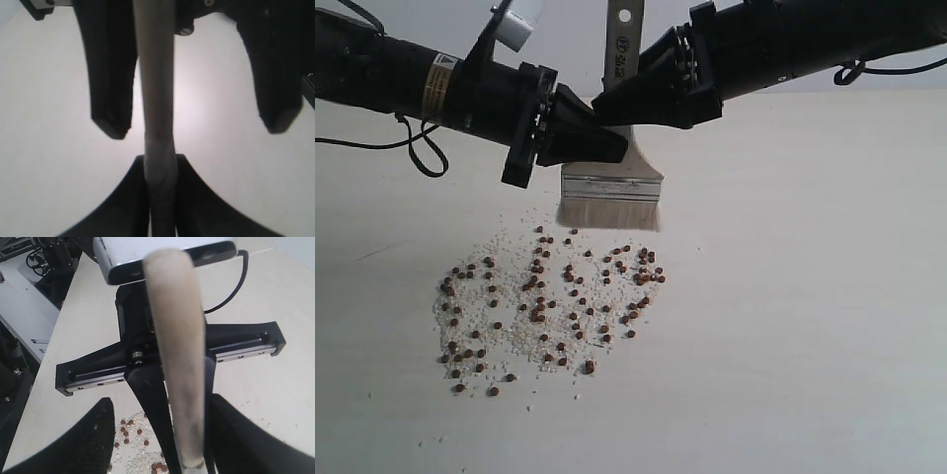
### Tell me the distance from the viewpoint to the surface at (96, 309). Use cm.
72.6

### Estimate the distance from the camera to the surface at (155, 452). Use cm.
35.7

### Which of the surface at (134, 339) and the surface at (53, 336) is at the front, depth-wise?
surface at (134, 339)

